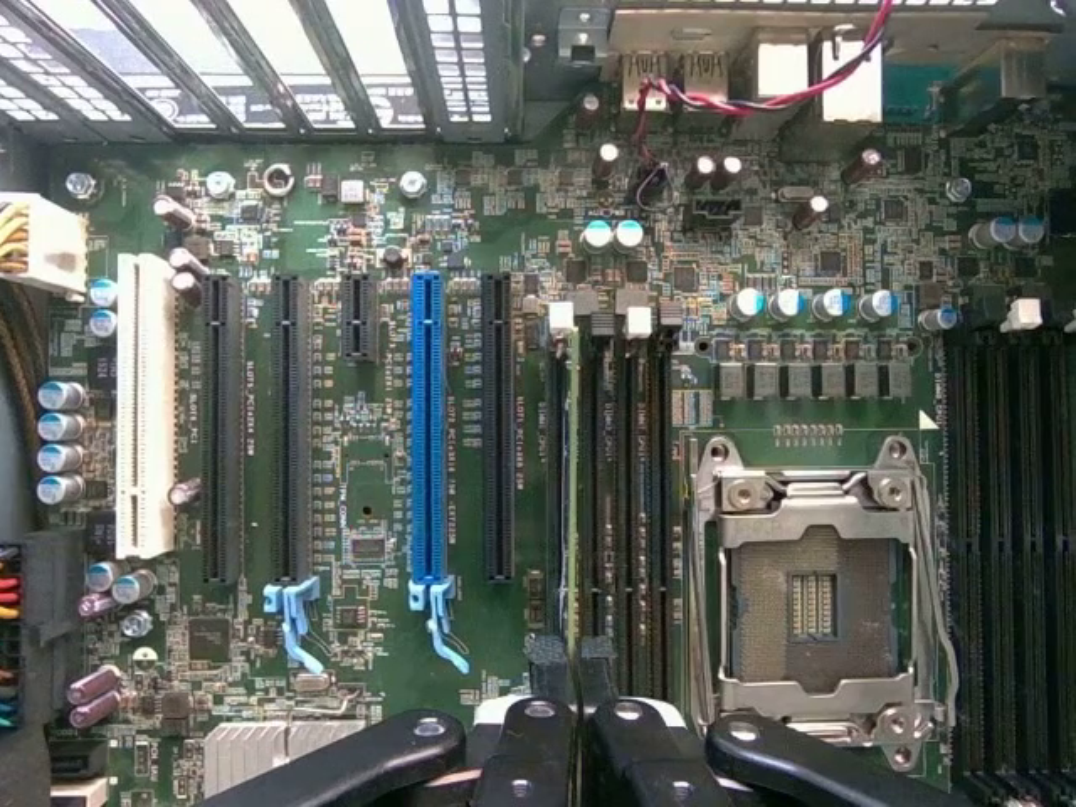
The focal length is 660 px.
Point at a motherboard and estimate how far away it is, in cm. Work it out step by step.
Location: (434, 411)
Edges: (55, 470), (951, 449)
Size in pixels = sqrt((951 - 55)^2 + (470 - 449)^2) = 896 px
Real size: about 27.4 cm
Depth = focal length * real size / size in pixels = 660 * 27.4 / 896 = 20.2 cm
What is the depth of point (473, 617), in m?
0.202
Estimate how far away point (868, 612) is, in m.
0.204
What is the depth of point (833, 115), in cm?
18.0
